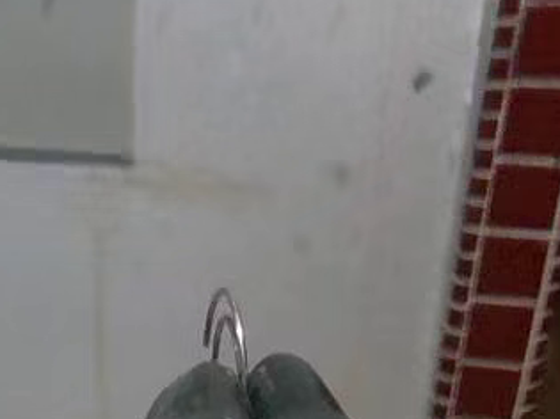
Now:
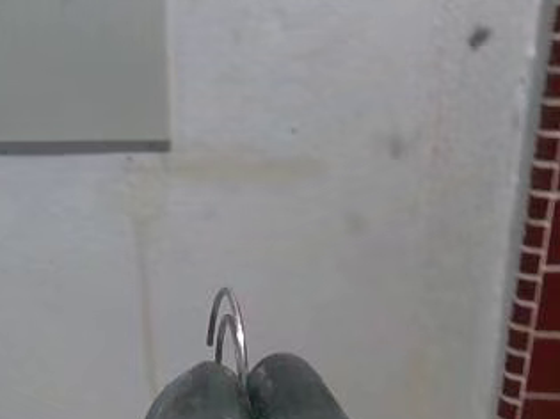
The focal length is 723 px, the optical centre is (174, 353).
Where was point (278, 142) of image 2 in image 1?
[233, 165]
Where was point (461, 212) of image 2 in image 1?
[400, 242]
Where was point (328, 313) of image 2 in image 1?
[272, 330]
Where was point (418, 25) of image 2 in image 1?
[367, 66]
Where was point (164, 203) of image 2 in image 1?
[124, 215]
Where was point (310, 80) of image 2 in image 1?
[266, 109]
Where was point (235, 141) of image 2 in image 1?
[194, 160]
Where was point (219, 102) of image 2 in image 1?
[181, 123]
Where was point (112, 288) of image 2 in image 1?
[70, 293]
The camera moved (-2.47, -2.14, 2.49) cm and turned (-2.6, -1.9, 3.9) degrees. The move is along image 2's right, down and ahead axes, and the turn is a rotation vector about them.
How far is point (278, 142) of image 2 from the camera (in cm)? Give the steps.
Same point in image 1: (233, 165)
Lens distortion: small
Without the rotation = (233, 165) rotated by (2.6, 1.9, -3.9) degrees = (244, 124)
Shift in x = 244 - 278 = -34 px
Pixels from centre = 244 - 174 = 70 px
Depth = (focal length * move right - pixels from centre * move ahead) / shift = (723 * (-2.47) - 70 * 2.49) / (-34) = (-1785.81 - 174.3) / (-34) = -1960.11 / (-34) = 57.7 cm
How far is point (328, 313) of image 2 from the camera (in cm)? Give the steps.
Same point in image 1: (272, 330)
Lens distortion: small
Without the rotation = (272, 330) rotated by (2.6, 1.9, -3.9) degrees = (294, 289)
Shift in x = 294 - 328 = -34 px
Pixels from centre = 294 - 174 = 120 px
Depth = (focal length * move right - pixels from centre * move ahead) / shift = (723 * (-2.47) - 120 * 2.49) / (-34) = (-1785.81 - 298.8) / (-34) = -2084.61 / (-34) = 61.3 cm
